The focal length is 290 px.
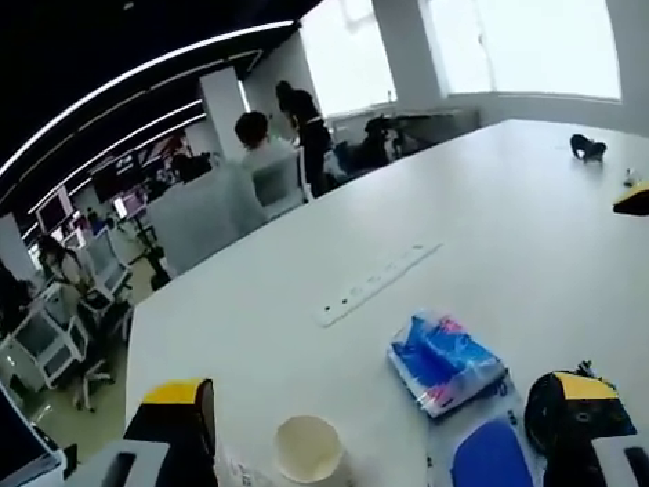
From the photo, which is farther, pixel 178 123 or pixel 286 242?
pixel 178 123

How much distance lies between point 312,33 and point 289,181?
3.115 m

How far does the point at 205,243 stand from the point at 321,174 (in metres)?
1.799

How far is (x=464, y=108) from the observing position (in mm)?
2197

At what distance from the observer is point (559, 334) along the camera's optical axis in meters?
0.277

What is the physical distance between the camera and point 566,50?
1217 mm

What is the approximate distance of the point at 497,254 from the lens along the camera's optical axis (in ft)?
1.536

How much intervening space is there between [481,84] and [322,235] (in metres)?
2.326

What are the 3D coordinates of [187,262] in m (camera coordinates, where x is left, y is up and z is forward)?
(0.565, -0.071, 1.099)

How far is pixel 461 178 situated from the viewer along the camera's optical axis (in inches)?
33.06

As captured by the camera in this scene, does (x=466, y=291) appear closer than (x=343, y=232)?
Yes

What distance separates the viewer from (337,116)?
3.735 meters

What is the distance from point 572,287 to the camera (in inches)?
12.90

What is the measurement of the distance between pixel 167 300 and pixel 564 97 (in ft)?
8.651

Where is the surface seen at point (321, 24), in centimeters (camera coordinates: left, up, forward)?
(18.8, 308.4, 327.4)

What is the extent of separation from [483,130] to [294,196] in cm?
128.8

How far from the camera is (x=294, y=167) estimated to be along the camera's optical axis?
186.6cm

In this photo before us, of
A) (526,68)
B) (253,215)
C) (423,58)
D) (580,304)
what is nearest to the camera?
(580,304)

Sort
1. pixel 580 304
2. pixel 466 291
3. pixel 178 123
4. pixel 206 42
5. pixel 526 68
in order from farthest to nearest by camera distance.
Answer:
pixel 178 123 > pixel 206 42 > pixel 526 68 > pixel 466 291 > pixel 580 304

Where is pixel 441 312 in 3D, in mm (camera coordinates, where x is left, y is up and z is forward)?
(-173, -104, 405)

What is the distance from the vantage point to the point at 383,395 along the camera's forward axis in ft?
1.047

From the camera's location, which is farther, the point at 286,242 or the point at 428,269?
the point at 286,242

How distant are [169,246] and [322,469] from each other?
3.445ft
